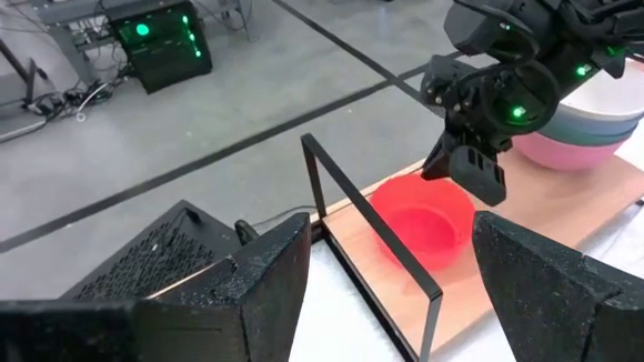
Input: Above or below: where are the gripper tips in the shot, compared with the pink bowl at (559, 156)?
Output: Below.
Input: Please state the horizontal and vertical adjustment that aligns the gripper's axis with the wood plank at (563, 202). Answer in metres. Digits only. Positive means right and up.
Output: 0.25, -0.14
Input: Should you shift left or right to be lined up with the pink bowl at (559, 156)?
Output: right
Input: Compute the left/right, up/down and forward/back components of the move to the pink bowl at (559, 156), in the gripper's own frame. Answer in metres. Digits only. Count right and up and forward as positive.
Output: 0.24, -0.09, 0.33
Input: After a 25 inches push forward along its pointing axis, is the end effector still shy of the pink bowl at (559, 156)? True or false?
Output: False.
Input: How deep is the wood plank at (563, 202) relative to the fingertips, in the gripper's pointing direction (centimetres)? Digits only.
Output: 32
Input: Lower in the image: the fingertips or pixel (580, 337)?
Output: Pixel (580, 337).
